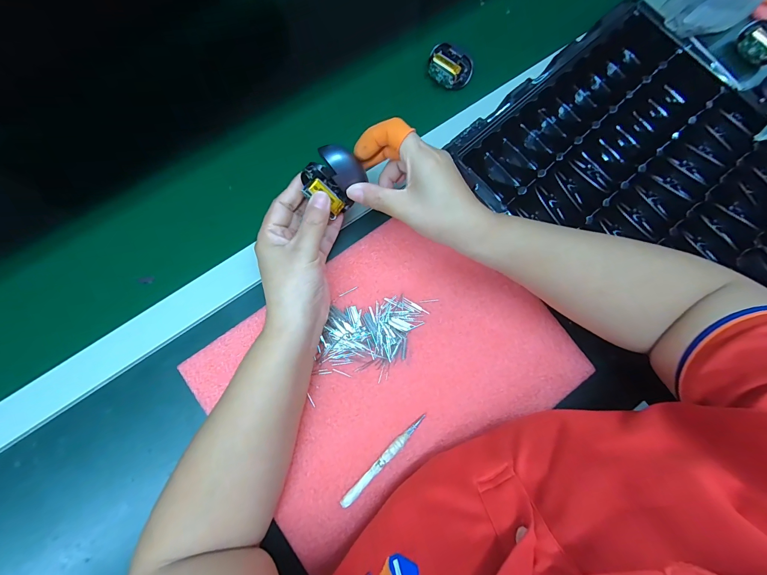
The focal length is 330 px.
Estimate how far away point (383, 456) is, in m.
0.32
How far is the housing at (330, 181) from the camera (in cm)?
30.6
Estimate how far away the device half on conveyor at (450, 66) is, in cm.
41.2
